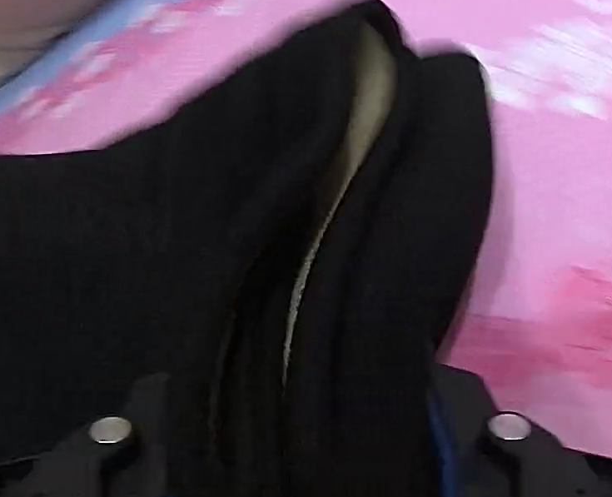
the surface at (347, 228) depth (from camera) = 14cm
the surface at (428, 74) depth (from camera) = 19cm
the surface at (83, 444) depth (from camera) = 8cm
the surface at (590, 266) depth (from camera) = 15cm
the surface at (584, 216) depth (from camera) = 16cm
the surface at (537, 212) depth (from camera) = 17cm
